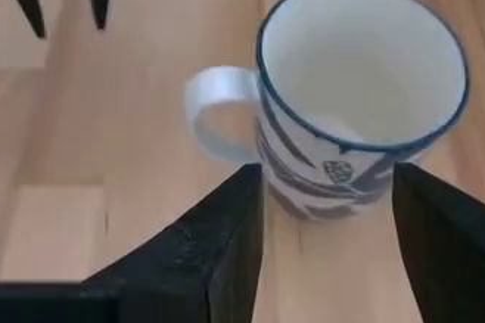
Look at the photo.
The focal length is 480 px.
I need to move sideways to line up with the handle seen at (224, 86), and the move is 35 millimeters to the left.
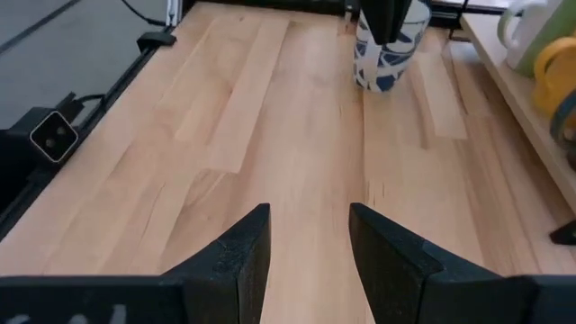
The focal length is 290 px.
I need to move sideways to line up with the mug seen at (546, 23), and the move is 294 millimeters to the right.
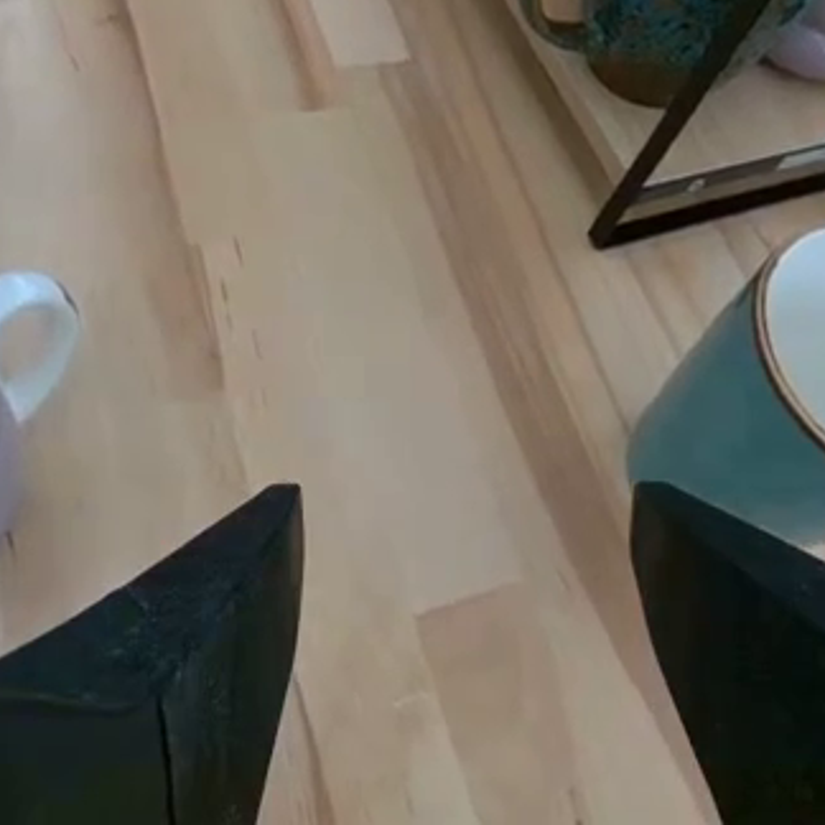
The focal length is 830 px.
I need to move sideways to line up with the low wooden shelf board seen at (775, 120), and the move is 169 millimeters to the right.
